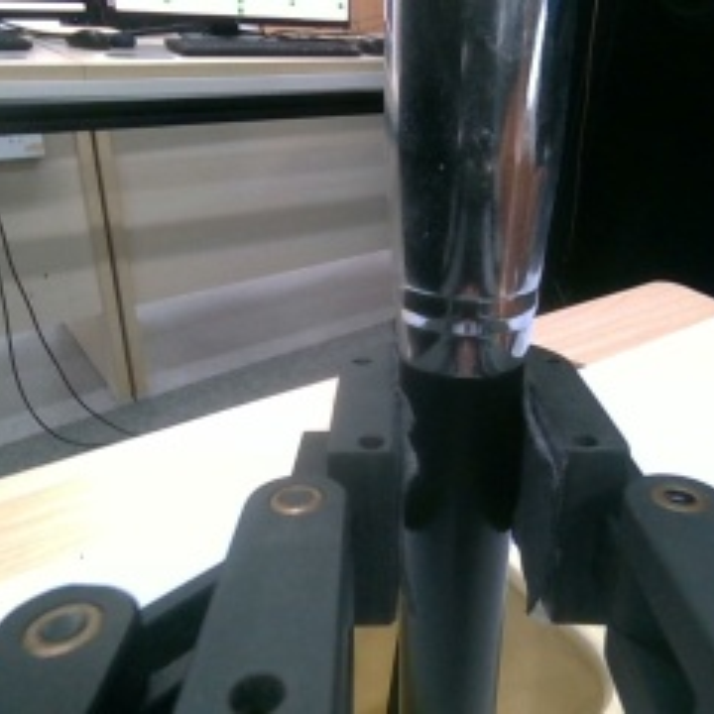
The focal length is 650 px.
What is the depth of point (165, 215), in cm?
136.3
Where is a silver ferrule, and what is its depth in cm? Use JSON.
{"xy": [474, 52], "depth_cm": 6.8}
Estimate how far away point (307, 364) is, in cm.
170.7
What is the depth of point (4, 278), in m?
1.187
